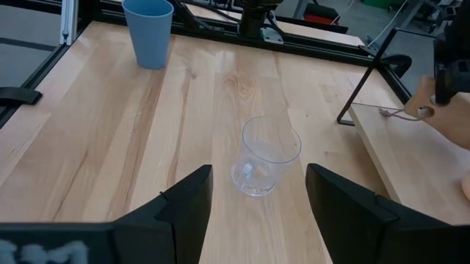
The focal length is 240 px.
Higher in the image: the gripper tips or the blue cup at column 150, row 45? In the image, the blue cup at column 150, row 45 appears higher than the gripper tips.
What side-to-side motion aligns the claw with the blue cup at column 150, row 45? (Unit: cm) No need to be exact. Lining my fingers up with the blue cup at column 150, row 45 takes a sideways move of 16 cm left.
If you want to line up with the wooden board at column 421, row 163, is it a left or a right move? The wooden board at column 421, row 163 is positioned to the gripper's right.
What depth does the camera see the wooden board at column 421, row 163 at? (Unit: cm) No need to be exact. The distance between the lens and the wooden board at column 421, row 163 is 36 cm.
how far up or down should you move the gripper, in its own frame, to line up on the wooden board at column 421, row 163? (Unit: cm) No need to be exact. In the tool frame, the vertical correction needed to align with the wooden board at column 421, row 163 is 11 cm down.
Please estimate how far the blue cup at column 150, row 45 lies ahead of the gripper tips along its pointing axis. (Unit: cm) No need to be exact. The blue cup at column 150, row 45 lies ahead of the gripper tips, along the gripper axis, by 34 cm.
